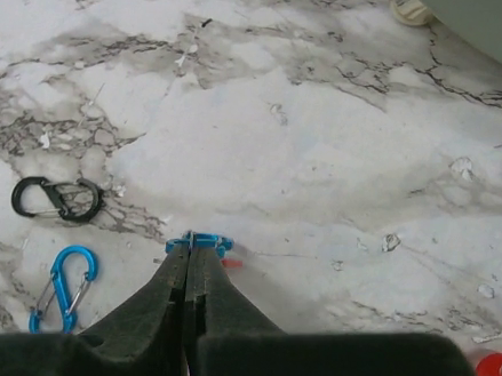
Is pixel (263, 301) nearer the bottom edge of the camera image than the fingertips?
Yes.
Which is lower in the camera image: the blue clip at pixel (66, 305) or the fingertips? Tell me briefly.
In the camera image, the blue clip at pixel (66, 305) appears lower than the fingertips.
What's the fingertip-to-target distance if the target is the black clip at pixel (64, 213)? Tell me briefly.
Estimated at 4.2 in.
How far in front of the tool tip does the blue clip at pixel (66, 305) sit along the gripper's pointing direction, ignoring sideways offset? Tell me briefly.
Approx. 0.8 in.
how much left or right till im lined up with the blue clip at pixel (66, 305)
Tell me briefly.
Roughly 2.5 in left.
